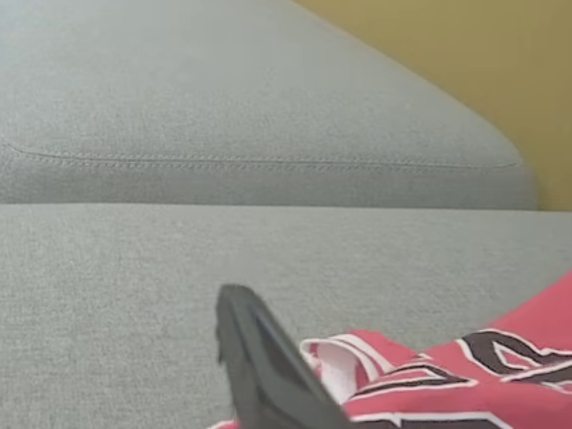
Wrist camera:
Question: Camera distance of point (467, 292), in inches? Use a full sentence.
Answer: The depth of point (467, 292) is 14.6 in.

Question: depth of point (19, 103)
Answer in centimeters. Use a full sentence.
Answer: Point (19, 103) lies at roughly 58.7 cm from the camera.

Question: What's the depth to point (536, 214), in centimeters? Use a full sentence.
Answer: The z-distance from the camera to point (536, 214) is 49.9 cm.

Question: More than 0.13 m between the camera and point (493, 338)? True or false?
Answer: true

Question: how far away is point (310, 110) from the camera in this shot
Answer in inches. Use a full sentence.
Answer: The z-distance from the camera to point (310, 110) is 26.4 in.

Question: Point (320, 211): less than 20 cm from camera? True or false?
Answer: false

